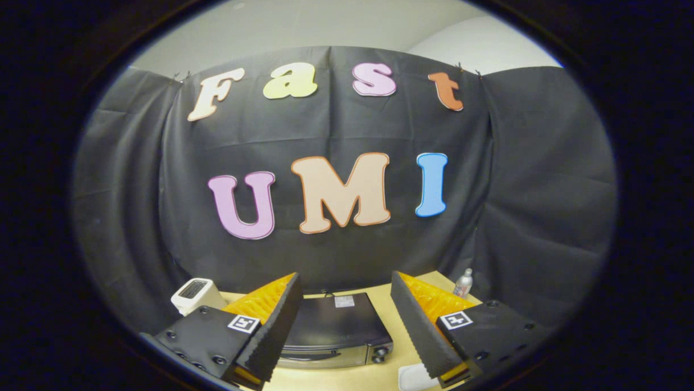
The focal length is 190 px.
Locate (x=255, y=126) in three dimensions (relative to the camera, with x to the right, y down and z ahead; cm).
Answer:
(-35.5, -31.4, 62.1)

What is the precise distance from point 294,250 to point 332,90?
0.746 meters

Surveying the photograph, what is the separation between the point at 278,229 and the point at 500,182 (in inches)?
42.60

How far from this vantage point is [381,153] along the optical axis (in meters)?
0.678

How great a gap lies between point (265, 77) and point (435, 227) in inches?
42.65

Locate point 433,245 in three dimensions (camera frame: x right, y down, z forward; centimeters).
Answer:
(39.1, 25.5, 75.1)

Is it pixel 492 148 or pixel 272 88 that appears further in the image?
pixel 492 148

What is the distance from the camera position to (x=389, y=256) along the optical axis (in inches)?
28.43

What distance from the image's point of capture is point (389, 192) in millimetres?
700

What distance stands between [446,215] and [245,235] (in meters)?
0.858

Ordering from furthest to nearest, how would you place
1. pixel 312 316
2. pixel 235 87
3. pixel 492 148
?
pixel 492 148, pixel 235 87, pixel 312 316

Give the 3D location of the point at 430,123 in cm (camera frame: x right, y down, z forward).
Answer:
(37.3, -37.7, 72.3)

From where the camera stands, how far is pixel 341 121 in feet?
2.178

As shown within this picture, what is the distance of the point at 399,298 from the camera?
4.43 inches

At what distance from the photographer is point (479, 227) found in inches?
32.97

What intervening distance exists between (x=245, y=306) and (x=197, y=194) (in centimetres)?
77.6

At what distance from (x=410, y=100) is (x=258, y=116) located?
0.650m

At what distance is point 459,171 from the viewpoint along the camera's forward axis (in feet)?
2.510

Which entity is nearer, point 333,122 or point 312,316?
point 312,316

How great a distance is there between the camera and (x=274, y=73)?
616 mm

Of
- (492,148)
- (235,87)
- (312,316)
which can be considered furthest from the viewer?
(492,148)

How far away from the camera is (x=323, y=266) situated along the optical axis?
68.3 centimetres
